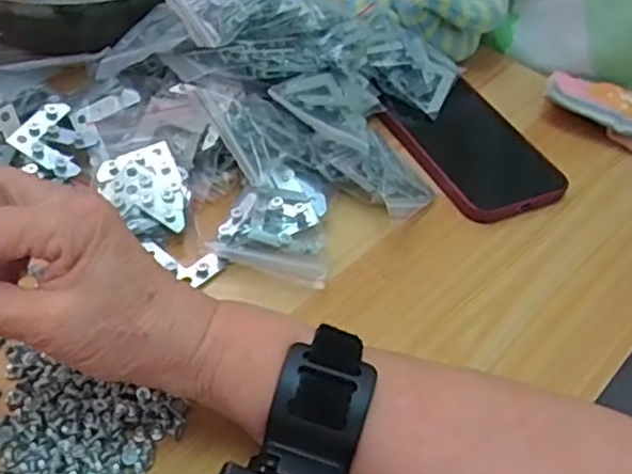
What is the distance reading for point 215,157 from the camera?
0.41m

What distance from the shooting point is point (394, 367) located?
0.884 ft

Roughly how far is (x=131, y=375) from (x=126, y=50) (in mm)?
252

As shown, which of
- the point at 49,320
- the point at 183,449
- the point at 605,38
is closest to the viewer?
the point at 49,320

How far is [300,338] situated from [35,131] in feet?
0.79

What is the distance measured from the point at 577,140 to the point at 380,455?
0.32 m

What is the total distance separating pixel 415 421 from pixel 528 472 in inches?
1.73

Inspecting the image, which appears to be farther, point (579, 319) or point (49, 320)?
point (579, 319)

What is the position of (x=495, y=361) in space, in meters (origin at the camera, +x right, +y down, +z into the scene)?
(0.095, 0.066, 0.364)

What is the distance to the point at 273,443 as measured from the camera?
0.26m

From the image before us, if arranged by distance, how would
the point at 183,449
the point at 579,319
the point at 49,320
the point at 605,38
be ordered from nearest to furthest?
the point at 49,320 < the point at 183,449 < the point at 579,319 < the point at 605,38

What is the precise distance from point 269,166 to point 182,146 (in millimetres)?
61

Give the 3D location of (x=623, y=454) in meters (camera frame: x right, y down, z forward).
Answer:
(0.116, 0.083, 0.263)

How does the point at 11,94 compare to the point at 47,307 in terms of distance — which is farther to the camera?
the point at 11,94

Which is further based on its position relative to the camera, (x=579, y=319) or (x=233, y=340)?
(x=579, y=319)

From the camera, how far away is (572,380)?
36.5 cm

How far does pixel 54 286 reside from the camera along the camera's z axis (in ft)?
0.80

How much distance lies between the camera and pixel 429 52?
19.63 inches

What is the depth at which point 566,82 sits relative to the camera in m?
0.50

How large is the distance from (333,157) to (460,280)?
4.24 inches

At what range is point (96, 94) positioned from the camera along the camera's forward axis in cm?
43.3

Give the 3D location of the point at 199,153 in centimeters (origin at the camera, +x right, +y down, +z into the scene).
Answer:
(-7.3, -5.2, 41.3)

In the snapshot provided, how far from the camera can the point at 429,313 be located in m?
0.38
